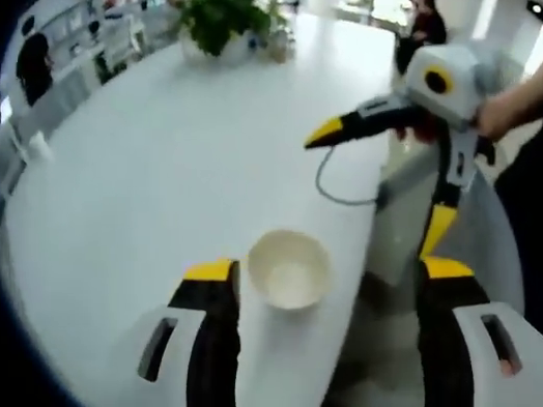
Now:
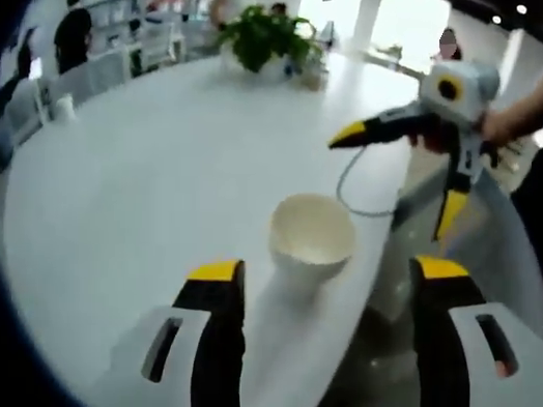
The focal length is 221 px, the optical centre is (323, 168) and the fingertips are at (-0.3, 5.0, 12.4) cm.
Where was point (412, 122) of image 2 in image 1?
[396, 115]
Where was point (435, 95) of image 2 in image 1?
[422, 87]
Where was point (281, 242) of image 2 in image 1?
[259, 286]
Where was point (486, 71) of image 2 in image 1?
[484, 60]
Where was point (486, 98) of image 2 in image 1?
[483, 91]
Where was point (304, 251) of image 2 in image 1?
[281, 297]
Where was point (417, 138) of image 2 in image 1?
[402, 130]
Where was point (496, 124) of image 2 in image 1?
[494, 118]
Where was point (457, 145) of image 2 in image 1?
[447, 141]
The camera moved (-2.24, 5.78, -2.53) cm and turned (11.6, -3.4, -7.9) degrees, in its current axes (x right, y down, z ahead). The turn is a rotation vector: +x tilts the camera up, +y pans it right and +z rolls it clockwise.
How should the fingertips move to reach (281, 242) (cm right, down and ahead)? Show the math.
Match in image 1: (259, 286)
Lens distortion: too large to triangulate
Depth ≈ 16.3 cm
Right of the camera ≈ -3.3 cm
Down from the camera ≈ 5.8 cm
Offset = (right, down, depth) − fingertips = (-3.3, 5.8, 16.3) − (-0.3, 5.0, 12.4) = (-3.0, 0.8, 3.9) cm
Between the fingers? no
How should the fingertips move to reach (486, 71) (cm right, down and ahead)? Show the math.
Match in image 1: (484, 60)
Lens distortion: too large to triangulate
Depth ≈ 17.3 cm
Right of the camera ≈ 17.6 cm
Down from the camera ≈ -10.4 cm
Offset = (right, down, depth) − fingertips = (17.6, -10.4, 17.3) − (-0.3, 5.0, 12.4) = (17.9, -15.4, 4.9) cm
Between the fingers? no
